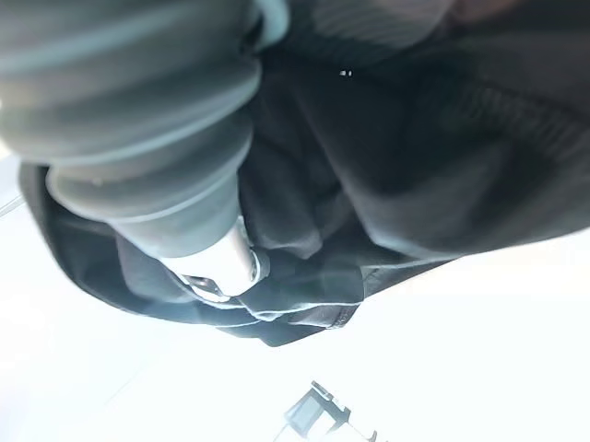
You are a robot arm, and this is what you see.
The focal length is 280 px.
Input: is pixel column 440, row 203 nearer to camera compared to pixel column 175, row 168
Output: No.
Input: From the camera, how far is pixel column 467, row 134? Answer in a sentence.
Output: Seen from the camera, pixel column 467, row 134 lies at a depth of 101 mm.
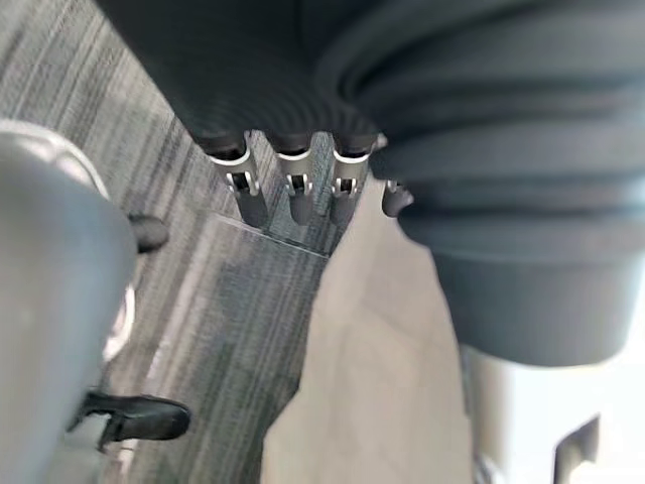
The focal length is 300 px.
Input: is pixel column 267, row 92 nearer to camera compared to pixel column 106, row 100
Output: Yes.
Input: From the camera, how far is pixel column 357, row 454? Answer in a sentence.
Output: Seen from the camera, pixel column 357, row 454 lies at a depth of 291 mm.
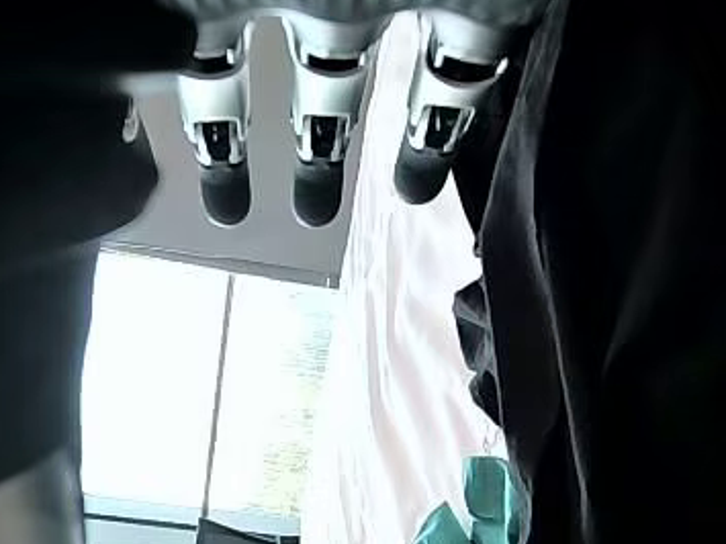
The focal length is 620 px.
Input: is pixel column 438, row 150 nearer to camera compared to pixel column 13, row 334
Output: No.
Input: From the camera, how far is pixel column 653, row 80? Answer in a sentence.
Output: Seen from the camera, pixel column 653, row 80 lies at a depth of 141 mm.
